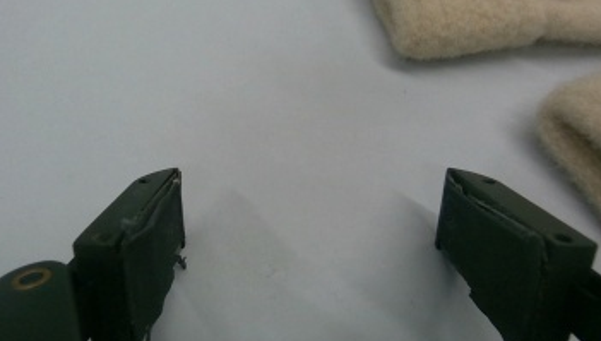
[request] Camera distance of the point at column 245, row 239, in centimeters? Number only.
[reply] 10.5
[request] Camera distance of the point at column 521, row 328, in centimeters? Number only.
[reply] 6.8
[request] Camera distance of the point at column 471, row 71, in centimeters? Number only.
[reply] 14.2
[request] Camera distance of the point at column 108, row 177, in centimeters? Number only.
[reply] 11.3
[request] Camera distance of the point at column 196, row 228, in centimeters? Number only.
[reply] 10.6
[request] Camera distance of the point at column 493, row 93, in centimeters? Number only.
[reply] 13.7
